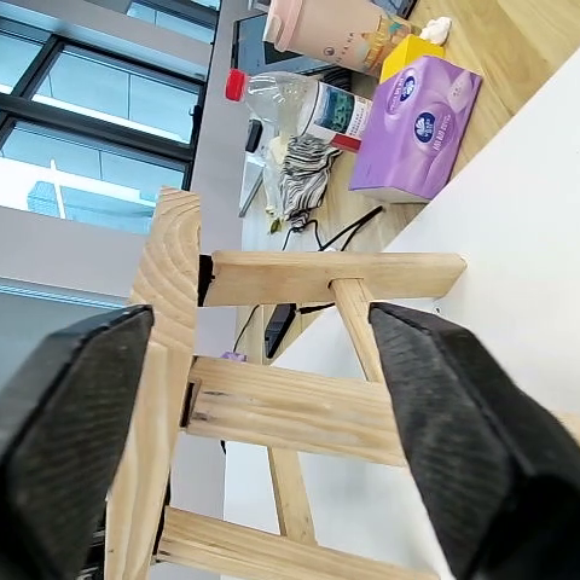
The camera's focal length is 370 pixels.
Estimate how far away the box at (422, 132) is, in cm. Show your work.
Real size: about 9.3 cm
Edges: (370, 115), (458, 145)
Size in pixels = sqrt((458 - 370)^2 + (145 - 115)^2) = 93 px
Depth = focal length * real size / size in pixels = 370 * 9.3 / 93 = 37.0 cm
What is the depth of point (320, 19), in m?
0.438
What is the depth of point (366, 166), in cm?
38.6
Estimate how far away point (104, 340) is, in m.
0.073
